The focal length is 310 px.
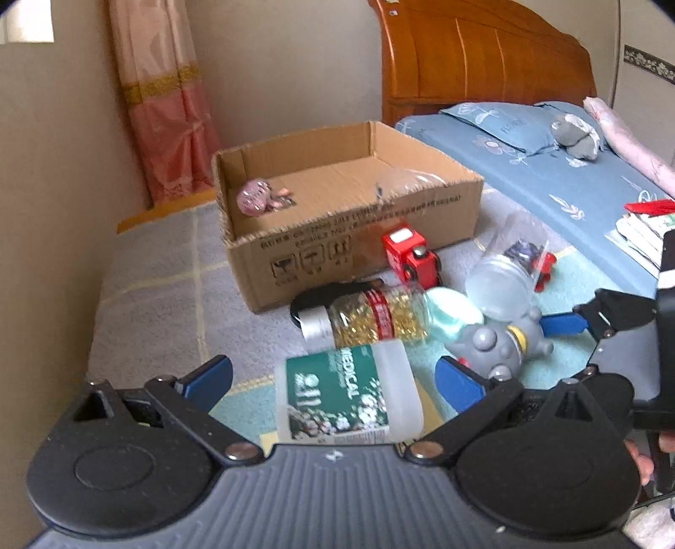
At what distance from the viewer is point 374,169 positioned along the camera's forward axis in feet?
1.442

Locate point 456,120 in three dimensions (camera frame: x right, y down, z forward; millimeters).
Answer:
(475, -633, 1041)

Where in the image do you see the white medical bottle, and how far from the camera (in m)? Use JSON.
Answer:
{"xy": [350, 392], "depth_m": 0.170}

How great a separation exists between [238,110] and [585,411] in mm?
1251

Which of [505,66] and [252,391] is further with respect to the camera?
[505,66]

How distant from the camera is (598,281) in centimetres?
27.5

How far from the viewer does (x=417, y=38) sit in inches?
35.46

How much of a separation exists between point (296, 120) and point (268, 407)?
1.188 meters

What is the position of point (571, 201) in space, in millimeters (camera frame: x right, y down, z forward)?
(611, -213, 620)

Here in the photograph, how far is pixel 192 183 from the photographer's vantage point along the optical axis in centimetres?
78.3

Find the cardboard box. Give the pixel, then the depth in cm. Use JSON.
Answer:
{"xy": [358, 245], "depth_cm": 26.7}

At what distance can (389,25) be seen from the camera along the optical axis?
853 millimetres

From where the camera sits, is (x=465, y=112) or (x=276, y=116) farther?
(x=276, y=116)

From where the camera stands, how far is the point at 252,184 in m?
0.357

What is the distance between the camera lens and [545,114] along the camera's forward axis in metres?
1.004

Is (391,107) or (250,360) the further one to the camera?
(391,107)

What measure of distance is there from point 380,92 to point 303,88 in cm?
34.4

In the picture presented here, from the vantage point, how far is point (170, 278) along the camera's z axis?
0.308 metres

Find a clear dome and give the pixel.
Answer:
[404, 183]

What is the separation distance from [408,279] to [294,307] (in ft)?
0.319
